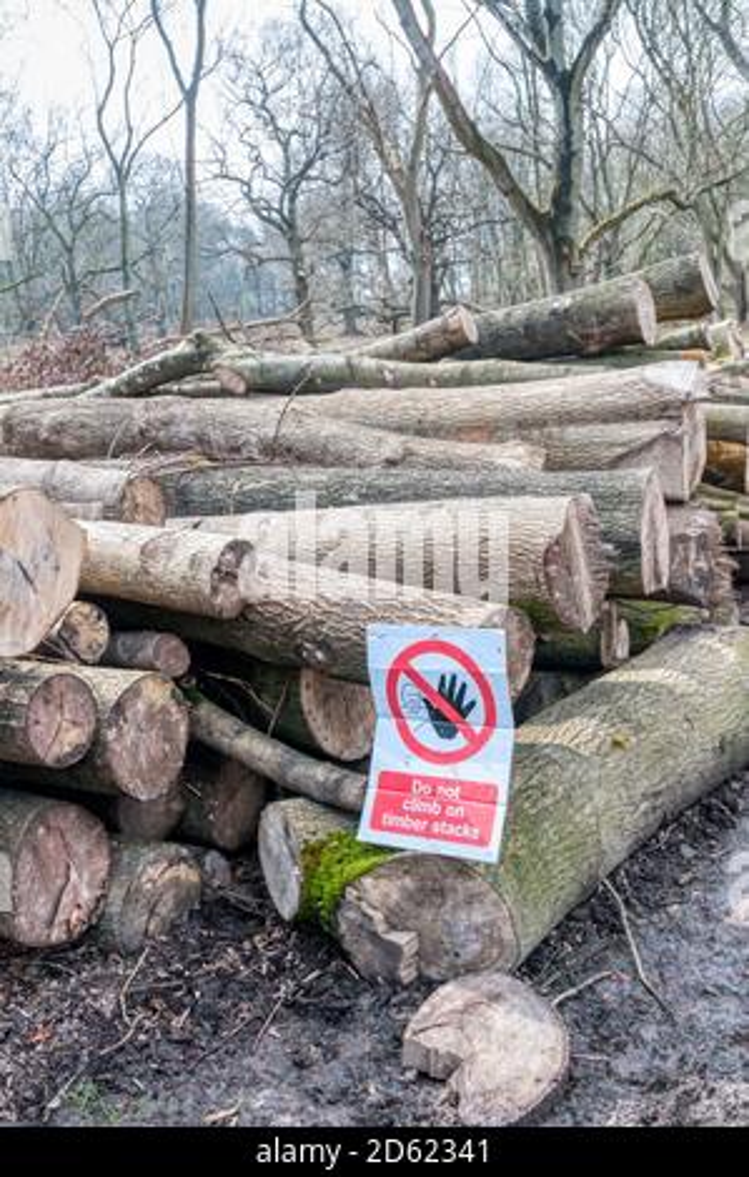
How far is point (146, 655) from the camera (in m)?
3.529
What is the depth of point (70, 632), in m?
3.520
